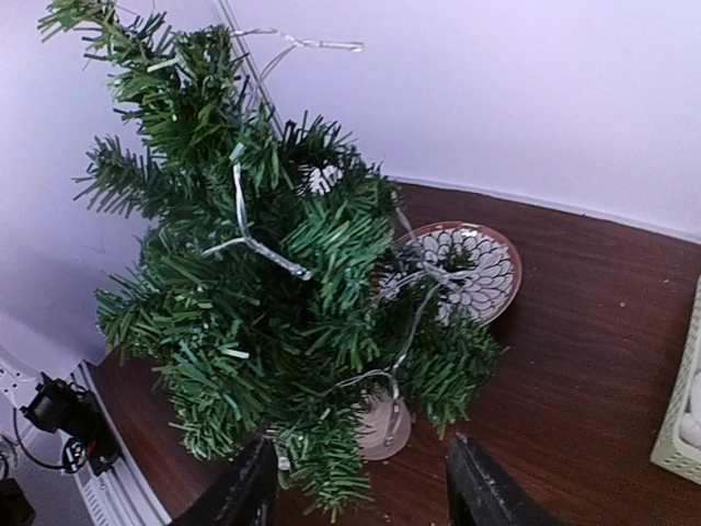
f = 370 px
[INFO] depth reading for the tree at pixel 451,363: 0.200 metres.
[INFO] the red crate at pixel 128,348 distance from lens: Not in frame.
